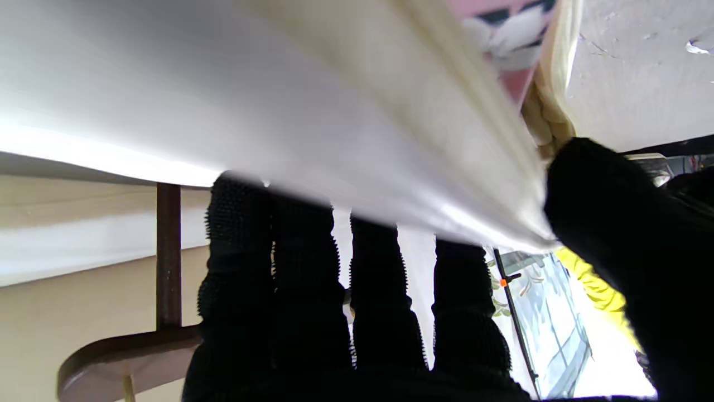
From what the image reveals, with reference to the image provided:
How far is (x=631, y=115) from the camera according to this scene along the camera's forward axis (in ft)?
1.243

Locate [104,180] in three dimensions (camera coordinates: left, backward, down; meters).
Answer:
(0.294, -0.341, -0.020)

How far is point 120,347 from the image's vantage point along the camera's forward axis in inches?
7.16

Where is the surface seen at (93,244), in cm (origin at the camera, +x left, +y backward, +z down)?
(31.0, -34.6, 5.4)

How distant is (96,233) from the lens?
34.8cm

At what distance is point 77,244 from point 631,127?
2.356 feet

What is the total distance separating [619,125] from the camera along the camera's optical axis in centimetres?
40.9

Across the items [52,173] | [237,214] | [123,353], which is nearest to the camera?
[237,214]

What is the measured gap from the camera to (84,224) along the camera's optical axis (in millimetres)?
342

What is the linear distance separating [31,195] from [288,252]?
0.394m

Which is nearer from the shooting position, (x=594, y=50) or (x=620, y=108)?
(x=594, y=50)

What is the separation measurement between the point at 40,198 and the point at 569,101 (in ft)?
1.846

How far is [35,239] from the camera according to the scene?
0.314m

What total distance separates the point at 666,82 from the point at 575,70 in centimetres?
13.7

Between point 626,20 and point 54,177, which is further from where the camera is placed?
point 54,177

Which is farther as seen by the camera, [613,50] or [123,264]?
[123,264]

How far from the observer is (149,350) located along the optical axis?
18.9 centimetres

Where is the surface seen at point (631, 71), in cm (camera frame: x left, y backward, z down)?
(-24.0, -26.9, -11.3)

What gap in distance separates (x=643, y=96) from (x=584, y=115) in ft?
0.182

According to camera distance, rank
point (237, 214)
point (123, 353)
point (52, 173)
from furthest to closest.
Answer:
point (52, 173)
point (123, 353)
point (237, 214)

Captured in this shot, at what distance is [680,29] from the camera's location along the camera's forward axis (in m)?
0.218

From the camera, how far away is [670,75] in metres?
0.286

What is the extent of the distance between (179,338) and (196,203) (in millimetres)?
248
